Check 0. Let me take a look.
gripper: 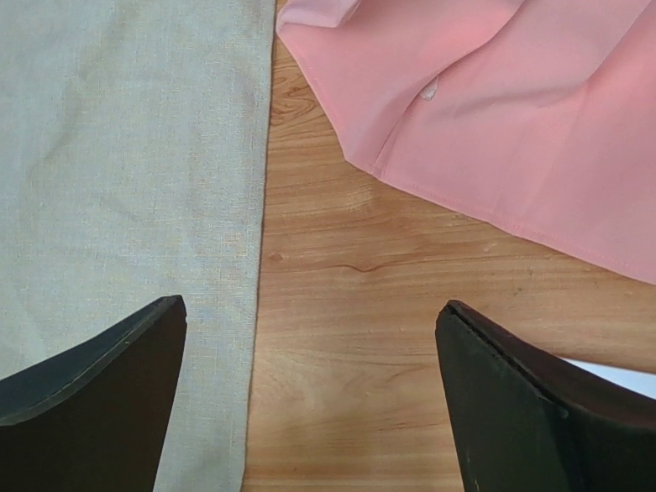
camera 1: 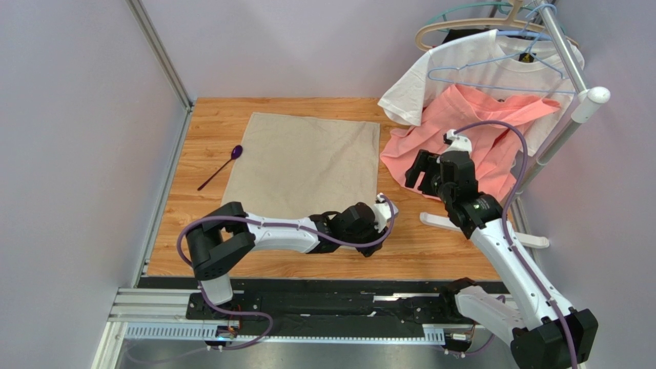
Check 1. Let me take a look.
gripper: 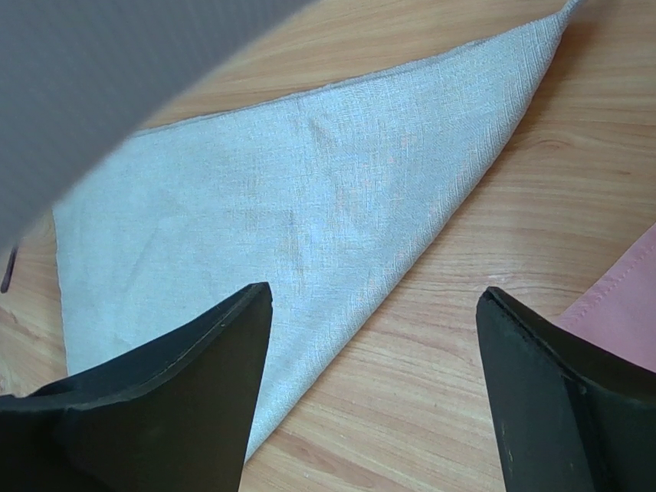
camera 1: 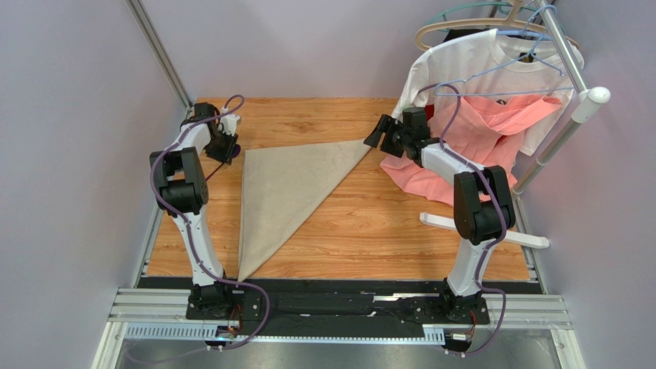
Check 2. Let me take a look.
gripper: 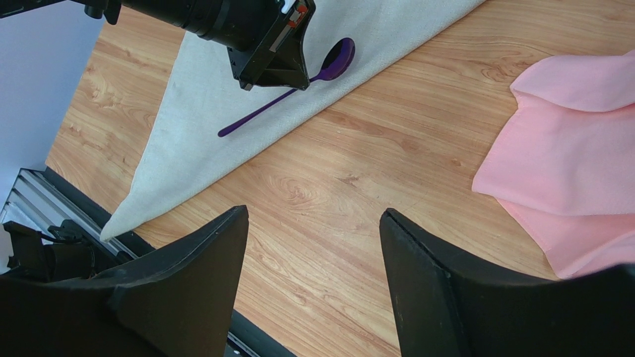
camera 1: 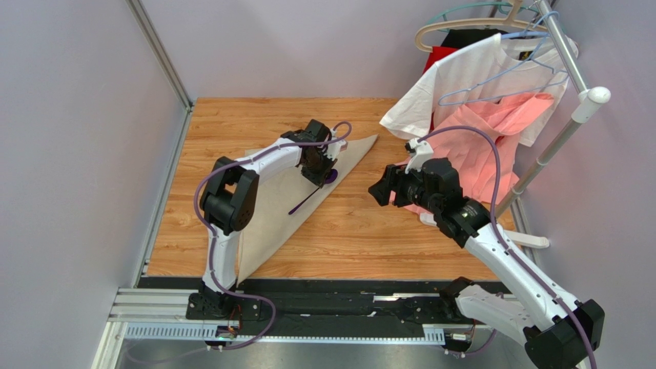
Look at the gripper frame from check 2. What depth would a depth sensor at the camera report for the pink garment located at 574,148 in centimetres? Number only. 27.6
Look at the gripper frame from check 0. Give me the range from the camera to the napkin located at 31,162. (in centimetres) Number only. 41.6
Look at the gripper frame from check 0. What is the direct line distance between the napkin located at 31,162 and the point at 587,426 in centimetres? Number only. 44.6
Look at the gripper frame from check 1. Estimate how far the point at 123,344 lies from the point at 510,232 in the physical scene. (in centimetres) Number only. 34.7
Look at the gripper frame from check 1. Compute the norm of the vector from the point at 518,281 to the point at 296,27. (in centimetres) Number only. 18.7
